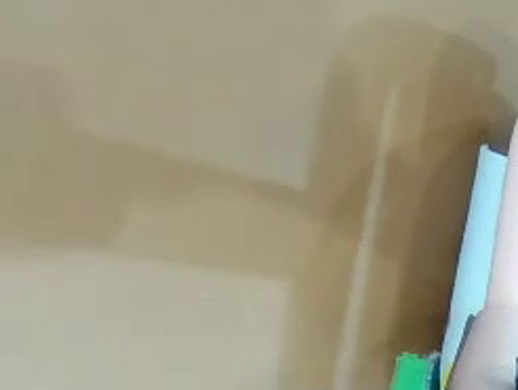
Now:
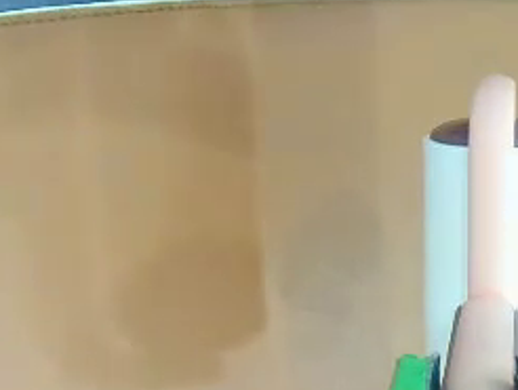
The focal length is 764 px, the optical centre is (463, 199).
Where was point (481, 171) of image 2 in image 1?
moved
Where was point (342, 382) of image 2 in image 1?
[296, 150]
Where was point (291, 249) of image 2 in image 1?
out of view
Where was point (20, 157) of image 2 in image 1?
out of view
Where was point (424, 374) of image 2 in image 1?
on the gripper
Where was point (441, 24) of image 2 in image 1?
out of view
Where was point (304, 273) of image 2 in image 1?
out of view
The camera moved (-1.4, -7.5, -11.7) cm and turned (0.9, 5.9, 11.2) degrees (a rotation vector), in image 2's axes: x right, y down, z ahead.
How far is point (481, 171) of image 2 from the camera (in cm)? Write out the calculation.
Same point in image 1: it moved, so can't triangulate
Depth ≈ 18.5 cm
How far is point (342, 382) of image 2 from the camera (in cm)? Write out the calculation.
Same point in image 1: (296, 150)
Lens distortion: too large to triangulate
Depth ≈ 30.9 cm
